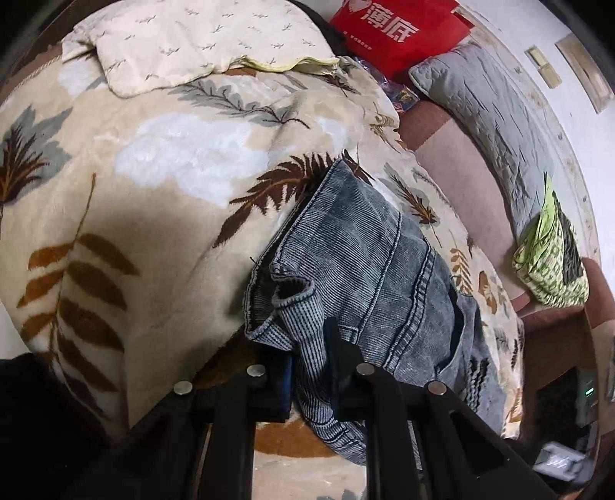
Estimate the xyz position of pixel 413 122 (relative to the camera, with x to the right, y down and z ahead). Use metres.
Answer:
(0.286, -0.377, 0.498)

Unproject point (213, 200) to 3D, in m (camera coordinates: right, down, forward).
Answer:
(-0.053, -0.037, 0.125)

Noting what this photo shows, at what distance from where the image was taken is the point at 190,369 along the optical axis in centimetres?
8.7

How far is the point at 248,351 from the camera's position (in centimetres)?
10.8

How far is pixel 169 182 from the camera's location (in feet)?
0.364

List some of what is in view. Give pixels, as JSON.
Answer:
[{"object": "cream pillow", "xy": [191, 39]}, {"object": "grey cushion", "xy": [488, 100]}, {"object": "red bag", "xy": [396, 34]}, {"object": "green patterned bag", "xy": [554, 253]}]

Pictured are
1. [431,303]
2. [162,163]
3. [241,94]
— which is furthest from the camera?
[241,94]

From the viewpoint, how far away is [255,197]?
5.32 inches

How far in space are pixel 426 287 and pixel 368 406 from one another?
11.7 centimetres

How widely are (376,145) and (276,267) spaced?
32.4cm

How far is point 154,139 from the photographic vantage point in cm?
11.2

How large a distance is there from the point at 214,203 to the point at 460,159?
2.092 feet

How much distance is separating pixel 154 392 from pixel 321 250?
11.3 centimetres

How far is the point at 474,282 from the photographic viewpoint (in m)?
0.378

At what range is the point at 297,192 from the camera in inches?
5.98

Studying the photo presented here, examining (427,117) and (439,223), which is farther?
(427,117)

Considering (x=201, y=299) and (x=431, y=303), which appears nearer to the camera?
(x=201, y=299)

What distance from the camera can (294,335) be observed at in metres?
0.081
